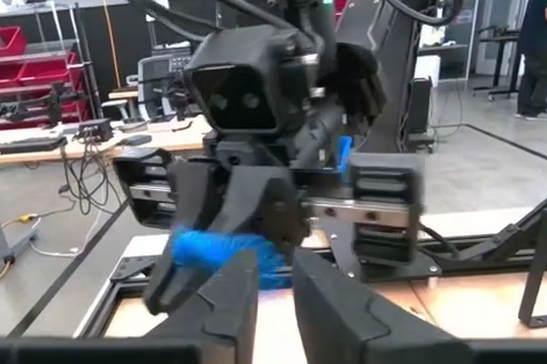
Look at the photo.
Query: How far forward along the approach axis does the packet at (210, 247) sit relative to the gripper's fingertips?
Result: 48 mm
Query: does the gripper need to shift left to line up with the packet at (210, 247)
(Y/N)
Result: Y
